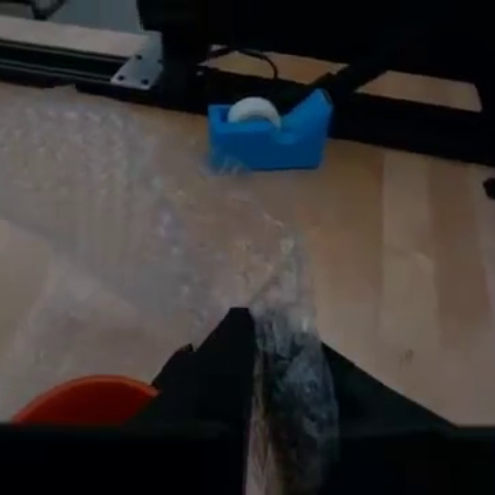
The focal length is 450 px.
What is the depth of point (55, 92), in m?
0.559
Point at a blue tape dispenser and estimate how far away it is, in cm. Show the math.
Location: (260, 139)
Edge pixels: (210, 135), (327, 128)
Span in pixels = √((327 - 210)² + (135 - 128)²) = 117 px
True span ≈ 11.5 cm
Distance = focal length · true span / span in pixels = 450 · 11.5 / 117 = 44.2 cm
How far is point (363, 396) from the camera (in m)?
0.064
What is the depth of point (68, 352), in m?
0.315
